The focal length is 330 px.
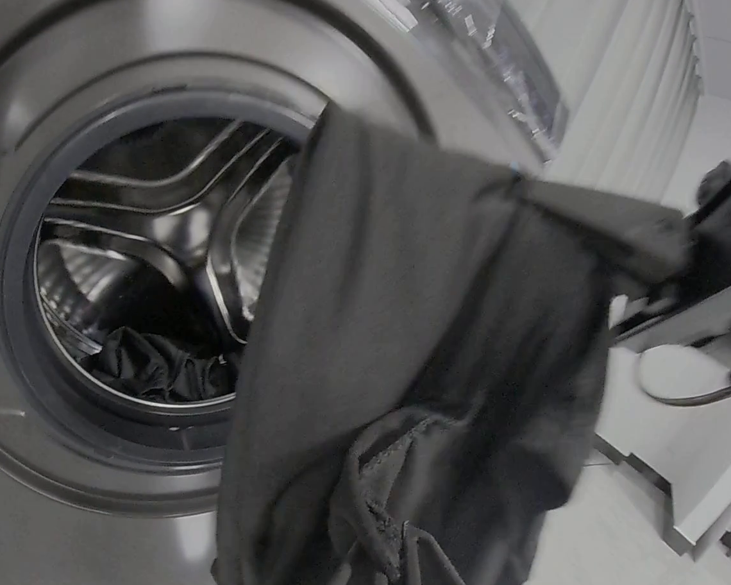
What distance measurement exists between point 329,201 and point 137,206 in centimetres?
45.6

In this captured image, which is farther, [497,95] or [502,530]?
[497,95]

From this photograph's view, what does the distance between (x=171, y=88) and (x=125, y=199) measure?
0.32 m

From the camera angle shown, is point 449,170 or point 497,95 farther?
point 497,95

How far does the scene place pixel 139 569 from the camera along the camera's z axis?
277 mm

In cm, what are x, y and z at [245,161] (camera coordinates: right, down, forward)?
(-17.8, -19.8, 48.0)

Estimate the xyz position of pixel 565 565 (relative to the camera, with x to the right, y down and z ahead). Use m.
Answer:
(0.607, 0.800, 0.680)

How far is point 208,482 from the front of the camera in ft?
0.98

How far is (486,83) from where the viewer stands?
0.28 metres

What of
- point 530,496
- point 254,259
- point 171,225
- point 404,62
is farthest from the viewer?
point 254,259

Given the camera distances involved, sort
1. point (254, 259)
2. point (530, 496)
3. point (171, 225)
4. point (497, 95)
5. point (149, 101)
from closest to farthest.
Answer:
point (530, 496)
point (149, 101)
point (497, 95)
point (171, 225)
point (254, 259)

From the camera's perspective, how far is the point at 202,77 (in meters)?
0.18

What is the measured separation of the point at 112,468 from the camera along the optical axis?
0.23 metres

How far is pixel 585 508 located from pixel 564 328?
5.101ft

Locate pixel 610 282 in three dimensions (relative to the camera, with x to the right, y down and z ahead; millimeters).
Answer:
(100, -8, 117)

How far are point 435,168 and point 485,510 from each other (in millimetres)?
130

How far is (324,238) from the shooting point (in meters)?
0.10

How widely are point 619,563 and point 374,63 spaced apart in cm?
153.7

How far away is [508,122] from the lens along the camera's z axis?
1.041 ft

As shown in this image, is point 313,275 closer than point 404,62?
Yes

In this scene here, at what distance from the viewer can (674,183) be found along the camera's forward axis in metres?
1.80

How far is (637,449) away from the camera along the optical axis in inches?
66.36

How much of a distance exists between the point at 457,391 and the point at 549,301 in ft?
0.16
